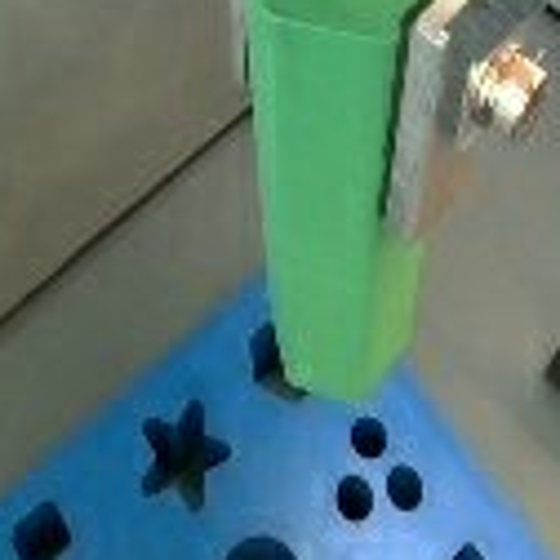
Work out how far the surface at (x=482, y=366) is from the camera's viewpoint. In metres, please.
0.441m.
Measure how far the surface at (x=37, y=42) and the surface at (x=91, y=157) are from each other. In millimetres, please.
62mm.
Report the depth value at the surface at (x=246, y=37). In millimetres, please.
144mm.
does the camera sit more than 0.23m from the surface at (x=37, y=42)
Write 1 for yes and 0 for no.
1
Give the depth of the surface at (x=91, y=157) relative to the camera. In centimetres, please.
45.2cm.
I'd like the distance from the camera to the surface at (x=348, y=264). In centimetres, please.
15.3cm.
